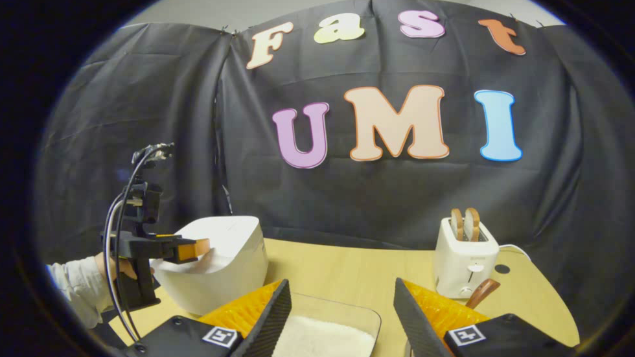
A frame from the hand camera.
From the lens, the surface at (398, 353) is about 22.7 centimetres away.
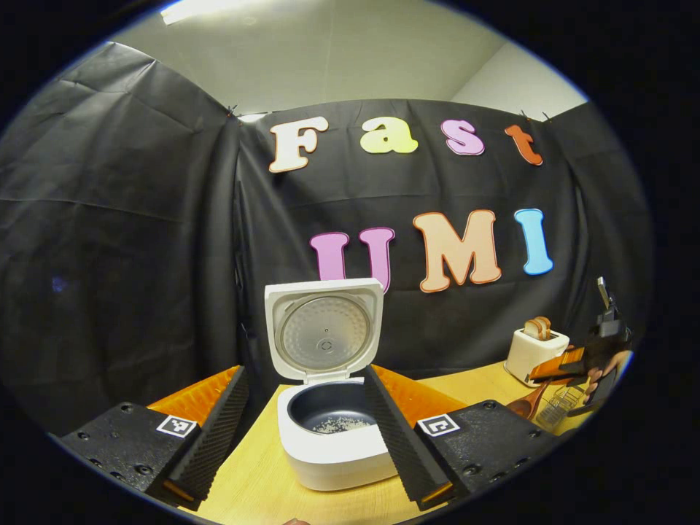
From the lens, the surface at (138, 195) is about 33.9 centimetres away.
